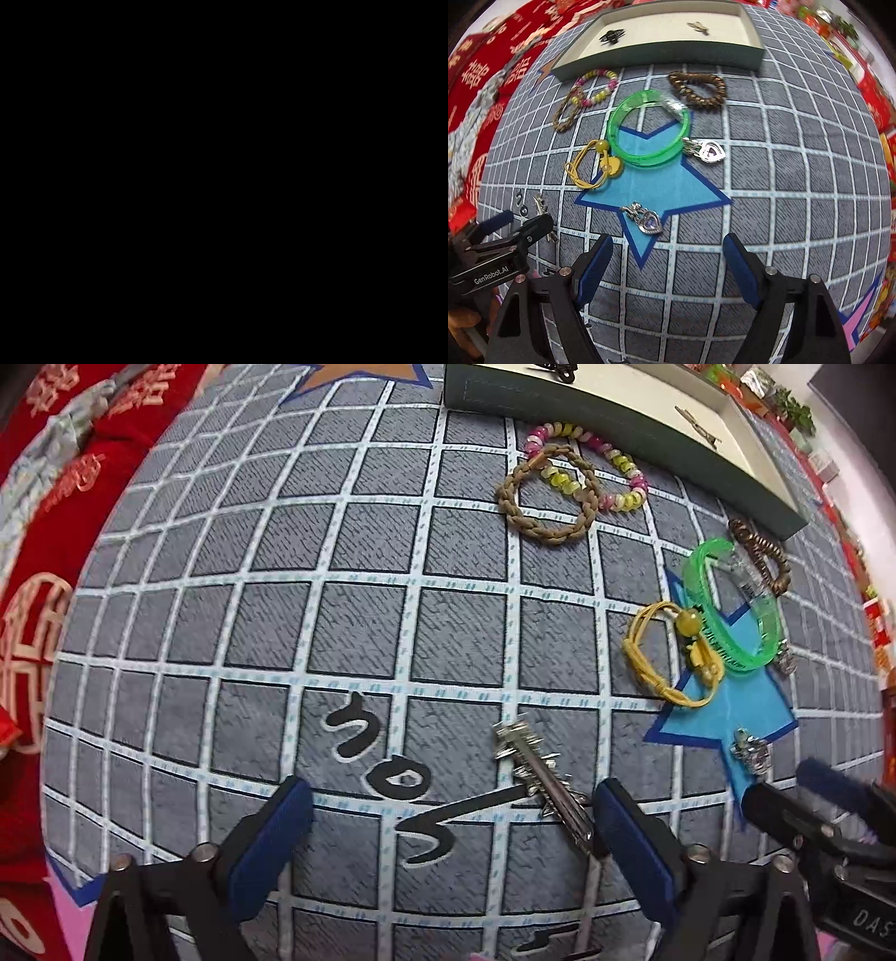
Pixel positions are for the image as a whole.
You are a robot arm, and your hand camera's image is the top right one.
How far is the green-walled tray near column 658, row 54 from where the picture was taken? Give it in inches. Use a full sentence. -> From the viewpoint of this photo, the green-walled tray near column 658, row 54 is 5.9 inches away.
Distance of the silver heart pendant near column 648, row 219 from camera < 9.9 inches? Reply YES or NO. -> YES.
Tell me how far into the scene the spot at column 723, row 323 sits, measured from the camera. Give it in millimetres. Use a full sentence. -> The camera sees the spot at column 723, row 323 at a depth of 106 millimetres.
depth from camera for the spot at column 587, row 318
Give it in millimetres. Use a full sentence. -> The spot at column 587, row 318 appears at a camera distance of 125 millimetres.
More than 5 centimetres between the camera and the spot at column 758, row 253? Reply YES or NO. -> YES.
